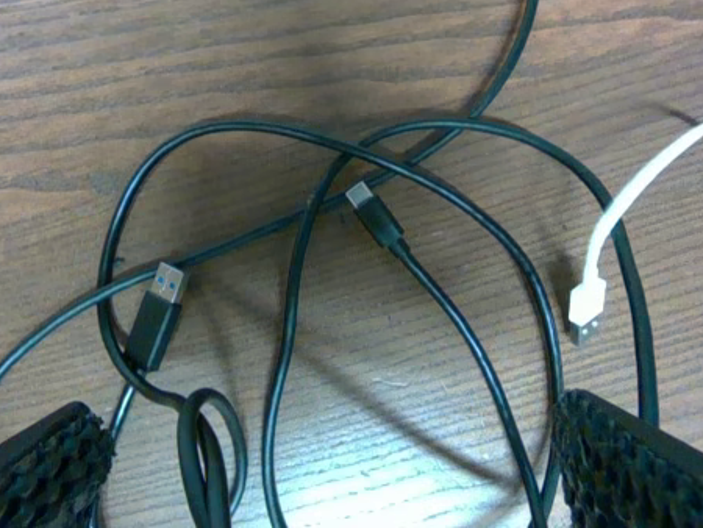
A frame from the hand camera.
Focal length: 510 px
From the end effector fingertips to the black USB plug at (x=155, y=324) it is 0.108 metres.
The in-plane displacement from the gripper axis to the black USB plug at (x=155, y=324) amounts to 0.061 metres left and 0.034 metres down.
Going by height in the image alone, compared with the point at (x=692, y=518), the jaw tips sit higher.
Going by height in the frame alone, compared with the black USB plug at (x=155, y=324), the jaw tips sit lower.
